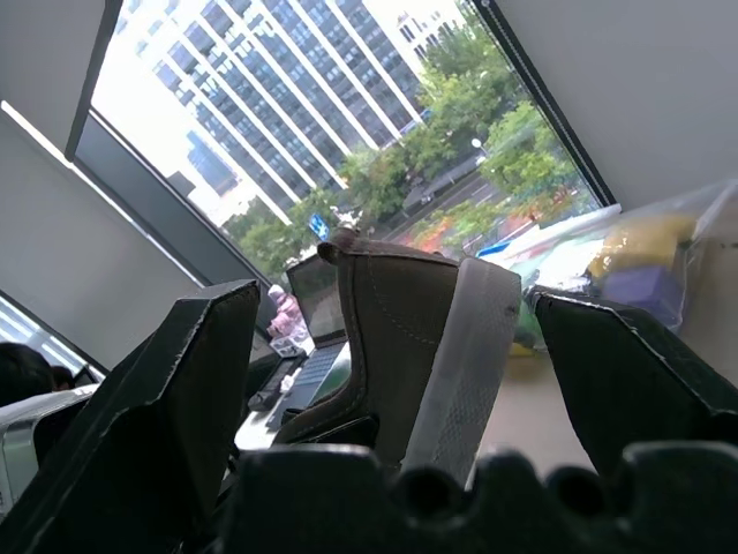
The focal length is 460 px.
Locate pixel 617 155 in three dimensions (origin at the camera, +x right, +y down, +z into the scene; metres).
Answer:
(0.448, -0.216, 0.806)

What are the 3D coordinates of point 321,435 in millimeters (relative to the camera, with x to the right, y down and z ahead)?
(-14, 50, 143)

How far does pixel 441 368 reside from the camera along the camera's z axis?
115 mm

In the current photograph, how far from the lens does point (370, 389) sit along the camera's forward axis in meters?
0.14

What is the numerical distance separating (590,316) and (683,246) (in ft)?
1.45

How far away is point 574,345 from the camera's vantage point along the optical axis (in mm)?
87

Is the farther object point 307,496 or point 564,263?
point 564,263

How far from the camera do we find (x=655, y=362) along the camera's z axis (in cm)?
6.5

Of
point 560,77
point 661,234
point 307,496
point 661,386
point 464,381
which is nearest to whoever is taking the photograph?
point 307,496

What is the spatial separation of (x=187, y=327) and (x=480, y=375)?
2.86 inches

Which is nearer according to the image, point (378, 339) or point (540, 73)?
point (378, 339)

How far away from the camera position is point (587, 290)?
439 millimetres

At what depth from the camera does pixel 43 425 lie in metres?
0.16

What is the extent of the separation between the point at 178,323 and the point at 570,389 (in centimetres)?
7.3

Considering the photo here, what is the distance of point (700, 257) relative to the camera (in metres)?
0.44

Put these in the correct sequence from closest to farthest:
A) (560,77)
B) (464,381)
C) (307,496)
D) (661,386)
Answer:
(307,496) → (661,386) → (464,381) → (560,77)

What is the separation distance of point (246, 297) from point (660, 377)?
0.240ft

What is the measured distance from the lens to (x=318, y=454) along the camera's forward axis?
0.160ft

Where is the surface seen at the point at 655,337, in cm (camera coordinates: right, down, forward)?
(4.4, 0.9, 6.9)

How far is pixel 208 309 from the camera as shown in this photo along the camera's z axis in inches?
2.92

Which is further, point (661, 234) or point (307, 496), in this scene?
point (661, 234)

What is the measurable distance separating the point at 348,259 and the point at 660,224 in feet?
1.45

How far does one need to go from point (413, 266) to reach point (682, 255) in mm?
411
